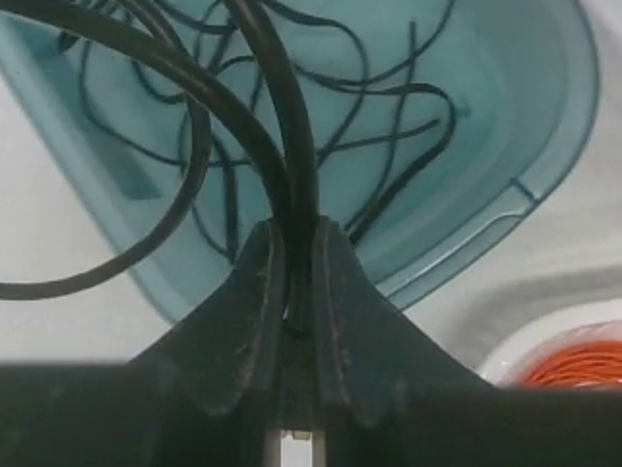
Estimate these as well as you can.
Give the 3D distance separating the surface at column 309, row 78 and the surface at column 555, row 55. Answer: 0.145 m
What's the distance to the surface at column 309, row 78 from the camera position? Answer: 0.443 m
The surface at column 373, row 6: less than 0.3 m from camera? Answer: No
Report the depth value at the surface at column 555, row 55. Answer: 0.362 m
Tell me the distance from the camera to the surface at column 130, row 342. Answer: 0.450 m
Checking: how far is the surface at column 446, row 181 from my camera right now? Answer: 0.426 m
